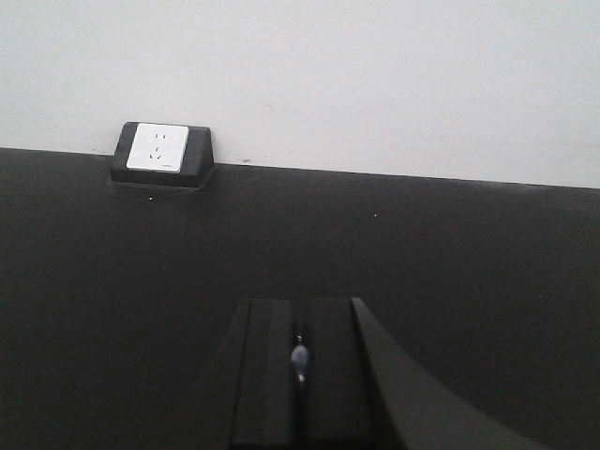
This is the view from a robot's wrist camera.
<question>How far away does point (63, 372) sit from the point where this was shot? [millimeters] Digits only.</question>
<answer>447</answer>
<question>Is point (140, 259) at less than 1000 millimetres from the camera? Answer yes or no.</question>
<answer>yes</answer>
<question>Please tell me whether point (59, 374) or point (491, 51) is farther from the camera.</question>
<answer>point (491, 51)</answer>
